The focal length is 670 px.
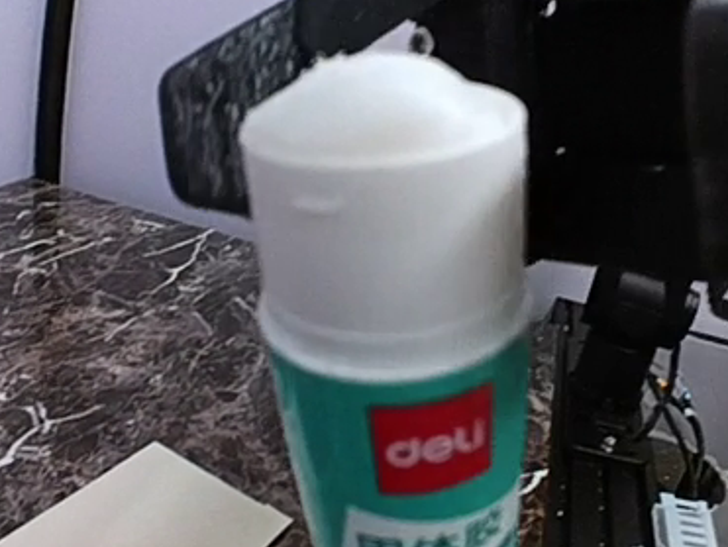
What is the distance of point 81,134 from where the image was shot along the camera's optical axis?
895mm

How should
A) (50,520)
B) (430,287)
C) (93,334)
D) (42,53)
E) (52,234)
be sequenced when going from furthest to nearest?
(42,53) → (52,234) → (93,334) → (50,520) → (430,287)

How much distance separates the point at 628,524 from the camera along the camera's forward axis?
0.412m

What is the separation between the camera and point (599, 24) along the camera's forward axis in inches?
4.39

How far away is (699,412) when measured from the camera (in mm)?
560

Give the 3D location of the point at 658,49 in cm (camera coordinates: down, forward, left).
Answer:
(-3.9, 10.5, -5.1)

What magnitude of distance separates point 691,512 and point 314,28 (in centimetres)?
47.3

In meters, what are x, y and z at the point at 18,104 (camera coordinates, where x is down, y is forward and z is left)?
(-0.225, 0.825, 0.477)

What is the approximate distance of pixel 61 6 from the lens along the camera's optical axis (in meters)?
0.815

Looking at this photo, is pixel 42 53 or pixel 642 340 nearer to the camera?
pixel 642 340

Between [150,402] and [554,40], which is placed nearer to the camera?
[554,40]

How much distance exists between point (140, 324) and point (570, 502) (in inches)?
14.74

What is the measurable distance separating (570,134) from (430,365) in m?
0.087

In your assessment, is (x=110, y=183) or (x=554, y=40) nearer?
(x=554, y=40)

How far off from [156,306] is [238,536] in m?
0.283

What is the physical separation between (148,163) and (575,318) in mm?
583

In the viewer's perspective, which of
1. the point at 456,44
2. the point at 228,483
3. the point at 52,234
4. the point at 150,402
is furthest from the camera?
the point at 52,234

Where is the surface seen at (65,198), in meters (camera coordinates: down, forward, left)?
(-0.090, 0.792, 0.377)

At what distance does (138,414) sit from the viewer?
44.8 centimetres

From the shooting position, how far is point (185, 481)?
1.295ft

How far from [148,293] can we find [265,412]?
7.97 inches

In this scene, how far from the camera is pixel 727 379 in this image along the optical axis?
632mm

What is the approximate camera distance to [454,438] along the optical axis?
5.4 centimetres
